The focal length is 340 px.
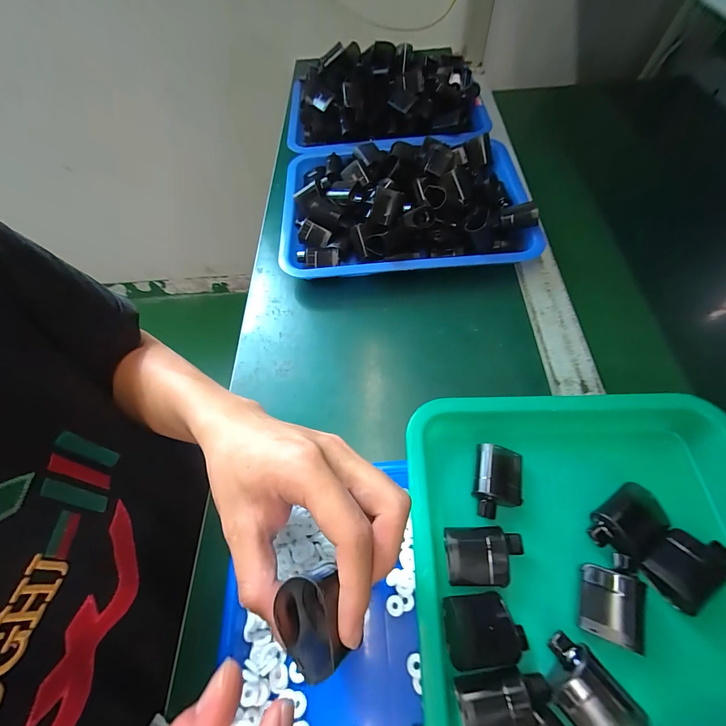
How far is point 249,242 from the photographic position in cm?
126.7

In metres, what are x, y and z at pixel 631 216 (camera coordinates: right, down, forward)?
(0.906, -0.493, 1.151)

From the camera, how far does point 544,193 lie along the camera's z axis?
1.093 meters

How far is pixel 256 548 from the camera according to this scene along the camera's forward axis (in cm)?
16.4

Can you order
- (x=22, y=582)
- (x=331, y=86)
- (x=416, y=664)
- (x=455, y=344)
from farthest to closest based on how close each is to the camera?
1. (x=331, y=86)
2. (x=455, y=344)
3. (x=416, y=664)
4. (x=22, y=582)

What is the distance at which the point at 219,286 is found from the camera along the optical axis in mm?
1426

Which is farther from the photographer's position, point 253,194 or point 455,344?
point 253,194

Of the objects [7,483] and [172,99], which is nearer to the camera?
[7,483]

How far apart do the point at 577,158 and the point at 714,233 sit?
0.593m

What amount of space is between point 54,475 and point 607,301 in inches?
69.12

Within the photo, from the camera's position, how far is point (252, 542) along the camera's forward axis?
165 mm

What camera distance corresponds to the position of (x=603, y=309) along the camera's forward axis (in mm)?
1461

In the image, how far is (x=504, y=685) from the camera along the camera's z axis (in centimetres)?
21.1

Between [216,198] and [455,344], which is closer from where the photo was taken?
[455,344]

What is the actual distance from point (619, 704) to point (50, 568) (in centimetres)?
33.7

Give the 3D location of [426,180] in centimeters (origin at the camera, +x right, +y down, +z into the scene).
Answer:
(8.4, -24.3, 45.5)

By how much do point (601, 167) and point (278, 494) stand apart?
129.9 cm

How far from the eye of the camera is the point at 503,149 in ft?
1.733

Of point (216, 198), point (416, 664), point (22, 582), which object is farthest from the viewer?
point (216, 198)

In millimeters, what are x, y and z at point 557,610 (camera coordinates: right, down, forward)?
(138, 176, 243)

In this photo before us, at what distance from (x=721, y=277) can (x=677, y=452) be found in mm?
1421

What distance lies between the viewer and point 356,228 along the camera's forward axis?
0.430m

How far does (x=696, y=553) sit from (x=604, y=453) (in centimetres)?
8.2
